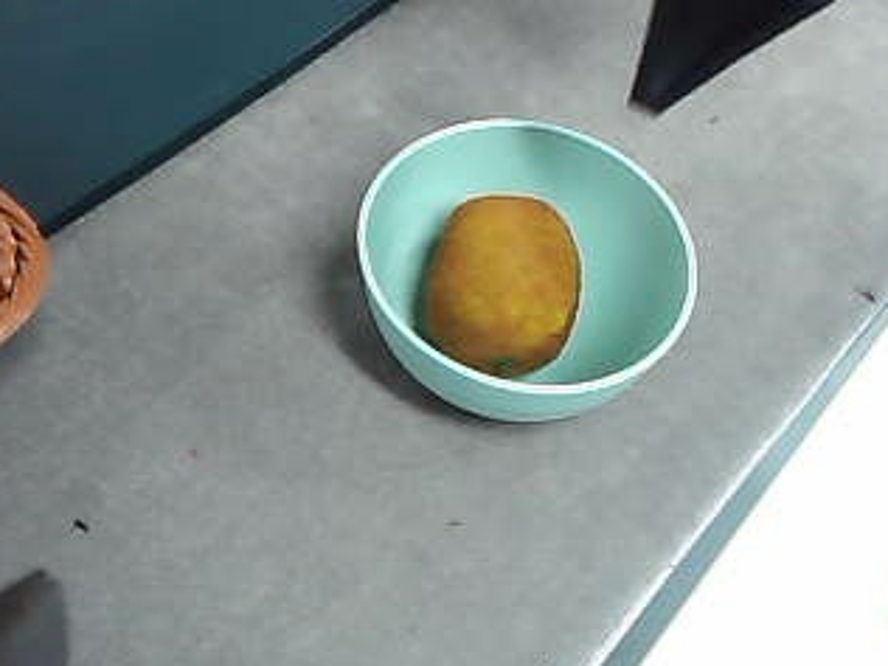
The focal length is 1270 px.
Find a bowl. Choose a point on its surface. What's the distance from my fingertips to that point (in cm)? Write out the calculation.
Where the fingertips would meet: at (498, 600), depth ≈ 12.3 cm
Bowl: at (639, 262), depth ≈ 47.6 cm
Ahead = object depth - fingertip depth = 47.6 - 12.3 = 35.3 cm
Right of the fingertips ≈ 5.5 cm
Down from the fingertips ≈ -4.1 cm
Straight-line distance = sqrt(ahead^2 + right^2 + down^2) = sqrt(35.3^2 + 5.5^2 + (-4.1)^2) = 36.0 cm
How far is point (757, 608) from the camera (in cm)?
43.8
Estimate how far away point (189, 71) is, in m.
0.536
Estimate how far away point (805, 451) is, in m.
0.480
